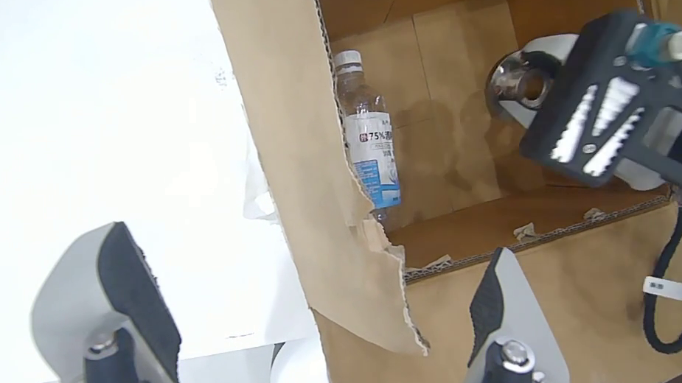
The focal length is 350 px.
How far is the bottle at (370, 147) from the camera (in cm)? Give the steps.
True size: about 15.9 cm
Opposite edges: (353, 49), (382, 210)
Apparent size = sqrt((382 - 353)^2 + (210 - 49)^2) = 164 px
Distance = focal length * true size / apparent size = 350 * 15.9 / 164 = 33.9 cm
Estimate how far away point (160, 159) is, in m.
0.392
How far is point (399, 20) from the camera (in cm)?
37.4
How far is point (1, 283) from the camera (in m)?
0.405
